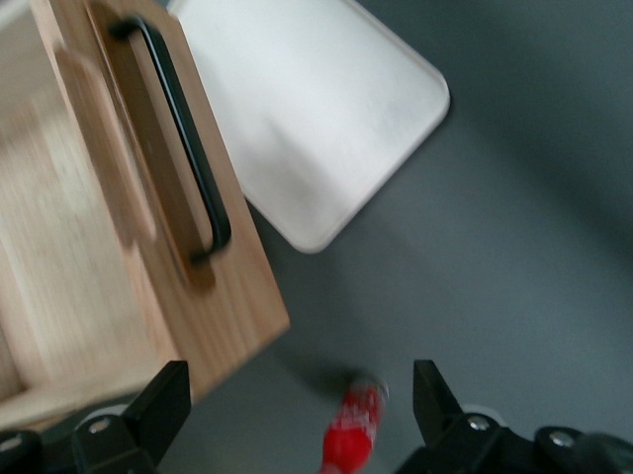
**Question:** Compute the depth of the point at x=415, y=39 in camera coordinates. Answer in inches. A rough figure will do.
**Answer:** 17 in

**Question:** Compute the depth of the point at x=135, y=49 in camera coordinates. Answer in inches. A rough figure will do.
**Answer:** 10 in

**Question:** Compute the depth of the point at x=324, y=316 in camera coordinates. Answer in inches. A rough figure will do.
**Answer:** 20 in

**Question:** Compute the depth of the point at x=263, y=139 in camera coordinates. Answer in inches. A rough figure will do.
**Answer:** 20 in

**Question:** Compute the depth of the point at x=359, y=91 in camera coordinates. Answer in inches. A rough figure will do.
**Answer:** 18 in

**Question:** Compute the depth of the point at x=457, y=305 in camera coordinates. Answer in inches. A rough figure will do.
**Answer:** 18 in

